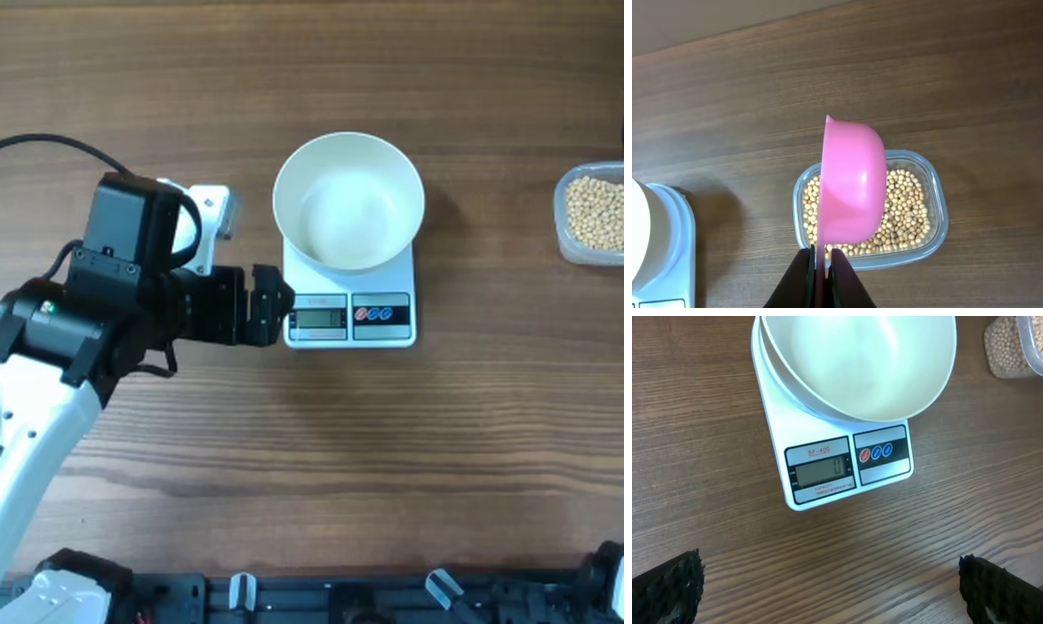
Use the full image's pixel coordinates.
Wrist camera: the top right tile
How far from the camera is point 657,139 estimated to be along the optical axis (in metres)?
0.457

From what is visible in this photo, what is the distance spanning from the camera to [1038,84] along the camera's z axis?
40.1 cm

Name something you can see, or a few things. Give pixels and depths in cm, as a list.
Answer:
- tub [938,218]: 30.3 cm

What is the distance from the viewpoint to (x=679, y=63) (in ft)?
1.630

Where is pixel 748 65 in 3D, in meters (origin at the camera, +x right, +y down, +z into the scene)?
(-0.148, -0.147, 0.475)

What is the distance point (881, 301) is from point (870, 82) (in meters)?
0.296

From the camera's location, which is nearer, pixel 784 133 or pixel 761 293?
pixel 761 293

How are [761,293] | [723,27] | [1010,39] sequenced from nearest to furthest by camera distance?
[761,293] → [1010,39] → [723,27]

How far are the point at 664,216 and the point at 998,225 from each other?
412 millimetres

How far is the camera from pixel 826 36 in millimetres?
470

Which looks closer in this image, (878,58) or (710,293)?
(710,293)

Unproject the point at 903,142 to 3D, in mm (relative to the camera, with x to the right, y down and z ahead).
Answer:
(90, -15, 402)

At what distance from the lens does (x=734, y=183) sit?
417 mm

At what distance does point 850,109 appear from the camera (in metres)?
0.427

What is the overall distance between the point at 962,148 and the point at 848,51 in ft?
0.732

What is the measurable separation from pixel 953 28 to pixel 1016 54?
93 mm

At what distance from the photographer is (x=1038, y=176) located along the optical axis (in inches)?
14.44

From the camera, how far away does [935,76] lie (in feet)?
1.393
